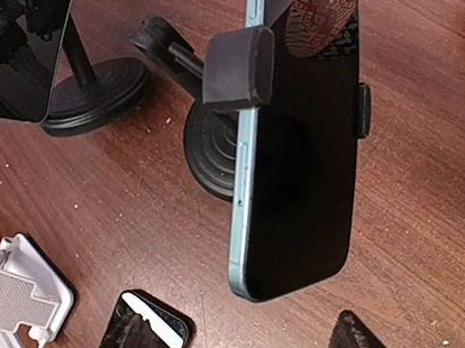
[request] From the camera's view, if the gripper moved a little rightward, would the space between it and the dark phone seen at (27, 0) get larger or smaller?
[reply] larger
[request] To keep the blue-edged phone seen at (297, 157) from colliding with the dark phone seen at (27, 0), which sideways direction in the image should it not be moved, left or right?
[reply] left
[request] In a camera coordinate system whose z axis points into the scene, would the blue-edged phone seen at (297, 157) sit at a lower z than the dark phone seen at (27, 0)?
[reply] yes
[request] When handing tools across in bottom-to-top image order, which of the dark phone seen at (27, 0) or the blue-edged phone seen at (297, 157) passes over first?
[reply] the blue-edged phone
